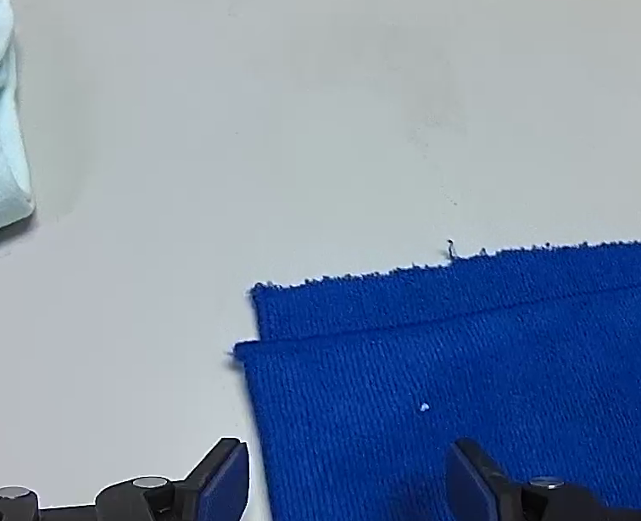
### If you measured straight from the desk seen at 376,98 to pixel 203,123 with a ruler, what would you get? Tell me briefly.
I'd say 78 millimeters.

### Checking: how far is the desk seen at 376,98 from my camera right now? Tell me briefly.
About 284 millimeters.

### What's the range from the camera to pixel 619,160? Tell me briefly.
Depth: 281 millimeters.

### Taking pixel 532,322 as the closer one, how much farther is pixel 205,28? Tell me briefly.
77 millimeters more distance.

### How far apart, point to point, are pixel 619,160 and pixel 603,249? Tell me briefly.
I'd say 60 millimeters.

